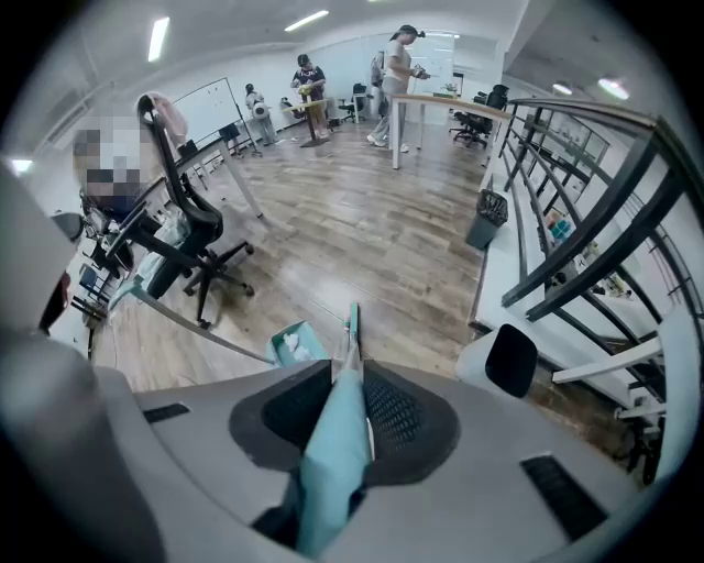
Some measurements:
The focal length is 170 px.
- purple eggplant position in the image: Not in the image.
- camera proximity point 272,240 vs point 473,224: Point 473,224.
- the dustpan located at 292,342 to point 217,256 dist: 1031 millimetres.
